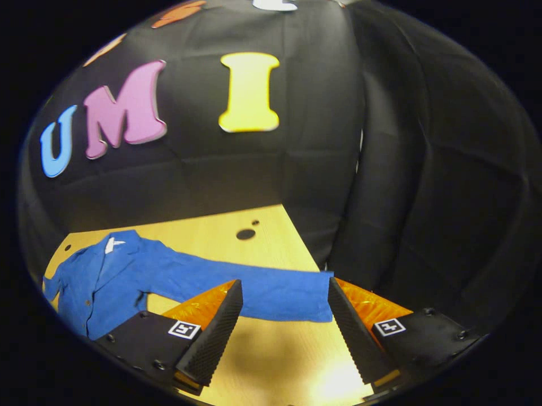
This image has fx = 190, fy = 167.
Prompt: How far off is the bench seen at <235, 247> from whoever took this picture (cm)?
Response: 44.6 cm

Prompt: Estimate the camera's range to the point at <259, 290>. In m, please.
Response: 0.309 m

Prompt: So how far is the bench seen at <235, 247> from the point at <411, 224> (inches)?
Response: 21.1 in

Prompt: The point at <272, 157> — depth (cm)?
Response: 55.8 cm

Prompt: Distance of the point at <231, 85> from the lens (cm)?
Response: 40.6 cm

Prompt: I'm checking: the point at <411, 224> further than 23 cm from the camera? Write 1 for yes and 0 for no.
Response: 1

